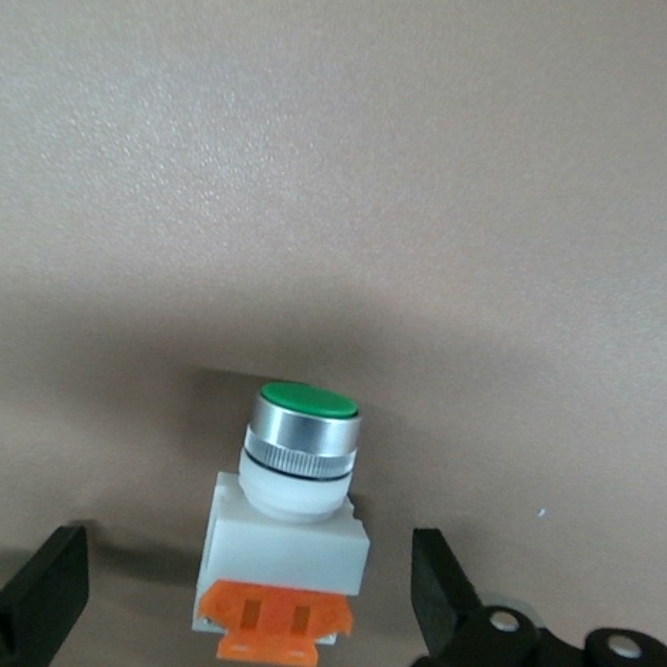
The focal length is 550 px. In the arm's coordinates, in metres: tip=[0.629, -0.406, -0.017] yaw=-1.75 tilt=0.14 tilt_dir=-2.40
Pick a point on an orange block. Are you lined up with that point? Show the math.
Orange block: pixel (273, 623)
Where the gripper would land: (251, 540)
Gap right in the picture ≈ 0.003 m
Gap up in the picture ≈ 0.000 m
Picture right, in the arm's axes = (cos(yaw), sin(yaw)) = (cos(-1.75), sin(-1.75)) = (-0.178, -0.984)
Picture up, in the arm's axes = (-sin(yaw), cos(yaw)) = (0.984, -0.178)
Move = gap right × picture right + gap up × picture up = 0.003 × (-0.178, -0.984) + 0.000 × (0.984, -0.178) = (-0.001, -0.003) m
New position = tip + move = (0.629, -0.406) + (-0.001, -0.003) = (0.628, -0.409) m
Distance to move = √((-0.001)² + (-0.003)²) = 0.003 m
Lined up (within 0.02 m)? 0.003 < 0.02, so yes
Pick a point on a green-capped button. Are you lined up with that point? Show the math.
Green-capped button: pixel (299, 397)
Where the gripper would land: (251, 540)
Gap right in the picture ≈ 0.012 m
Gap up in the picture ≈ 0.049 m
Picture right, in the arm's axes = (cos(yaw), sin(yaw)) = (cos(-1.75), sin(-1.75)) = (-0.178, -0.984)
Picture up, in the arm's axes = (-sin(yaw), cos(yaw)) = (0.984, -0.178)
Move = gap right × picture right + gap up × picture up = 0.012 × (-0.178, -0.984) + 0.049 × (0.984, -0.178) = (0.046, -0.021) m
New position = tip + move = (0.629, -0.406) + (0.046, -0.021) = (0.675, -0.427) m
Distance to move = √(0.046² + (-0.021)²) = 0.051 m
Lined up (within 0.02 m)? 0.051 ≥ 0.02, so no
